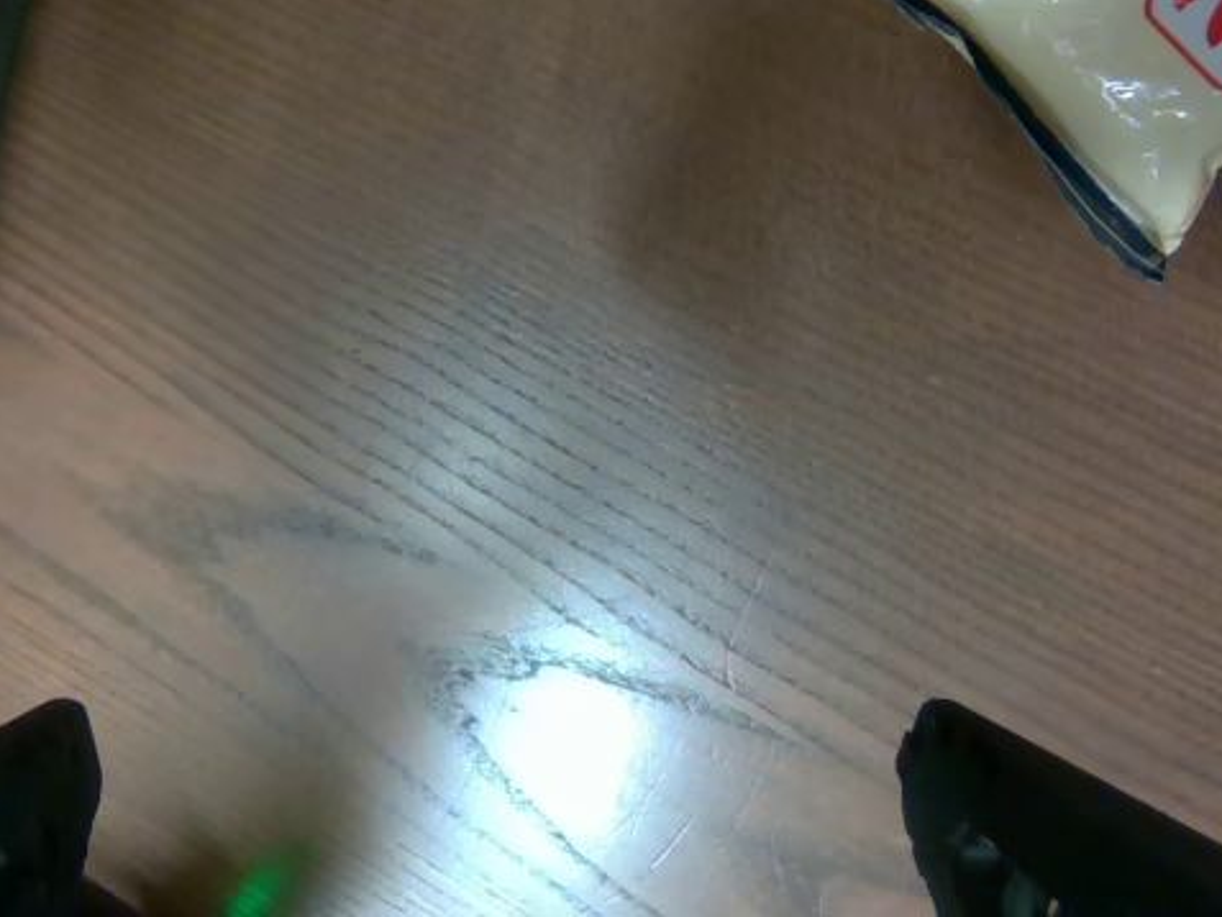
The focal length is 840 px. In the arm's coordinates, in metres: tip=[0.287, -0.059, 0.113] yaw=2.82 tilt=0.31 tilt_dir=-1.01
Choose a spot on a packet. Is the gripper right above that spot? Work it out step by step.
Packet: at (1146, 83)
Going straight down, the gripper lands at: (605, 465)
Offset right in the image: about 0.088 m
Offset up in the image: about 0.082 m
Image right, in the arm's axes = (cos(yaw), sin(yaw)) = (cos(2.82), sin(2.82)) = (-0.949, 0.316)
Image up, in the arm's axes = (-sin(yaw), cos(yaw)) = (-0.316, -0.949)
Move = offset right * image right + offset up * image up = 0.088 * (-0.949, 0.316) + 0.082 * (-0.316, -0.949) = (-0.109, -0.050) m
New position = tip + move = (0.287, -0.059) + (-0.109, -0.050) = (0.178, -0.109) m
Distance to move = sqrt((-0.109)^2 + (-0.050)^2) = 0.120 m
Lined up (within 0.02 m)? 0.120 >= 0.02, so no
